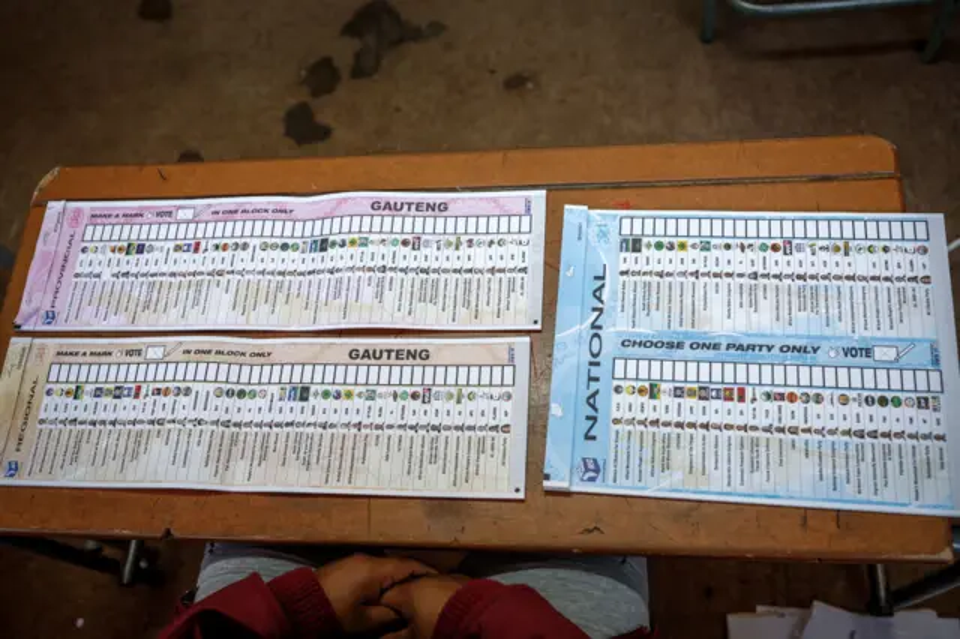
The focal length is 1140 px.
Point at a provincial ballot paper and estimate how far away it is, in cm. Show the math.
Position in the image: (291, 263)
Edge pixels: (30, 267), (539, 258)
Apparent size = sqrt((539 - 30)^2 + (267 - 258)^2) = 509 px
Real size ≈ 55.0 cm
Depth = focal length * real size / apparent size = 1140 * 55.0 / 509 = 123.2 cm
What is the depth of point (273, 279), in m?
1.224
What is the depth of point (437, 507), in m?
1.125
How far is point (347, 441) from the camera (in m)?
1.150
